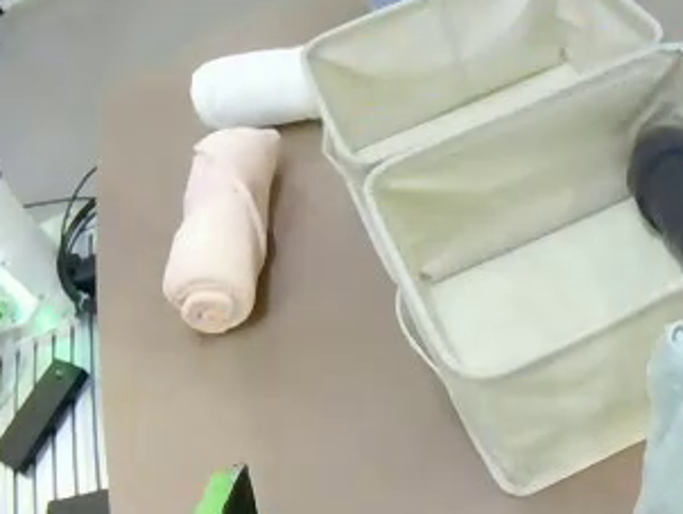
> How wide does the hand have to open to take the pink towel located at (220, 245), in cm? Reply in plain English.
The span of the pink towel located at (220, 245) from edge to edge is 7.8cm.
